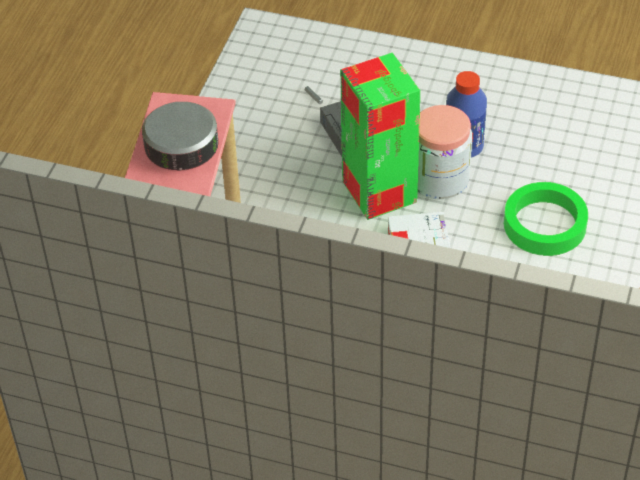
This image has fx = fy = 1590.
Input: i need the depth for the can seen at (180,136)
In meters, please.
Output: The distance between the camera and the can seen at (180,136) comes out to 1.79 metres.
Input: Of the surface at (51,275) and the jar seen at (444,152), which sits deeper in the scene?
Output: Comparing the surface at (51,275) with the jar seen at (444,152), the object at greater depth is the jar seen at (444,152).
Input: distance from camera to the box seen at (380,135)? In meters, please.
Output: The box seen at (380,135) lies at roughly 1.88 metres from the camera.
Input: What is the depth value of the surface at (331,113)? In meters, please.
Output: As far as I can tell, the surface at (331,113) is 2.07 metres from the camera.
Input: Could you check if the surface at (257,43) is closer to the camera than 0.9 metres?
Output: no
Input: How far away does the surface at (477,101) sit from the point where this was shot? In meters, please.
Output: From where the picture was taken, the surface at (477,101) is about 1.99 metres away.
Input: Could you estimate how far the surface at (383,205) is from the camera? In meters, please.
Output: The surface at (383,205) is at a depth of 1.97 metres.
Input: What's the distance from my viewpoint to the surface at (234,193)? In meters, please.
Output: The depth of the surface at (234,193) is 1.96 metres.
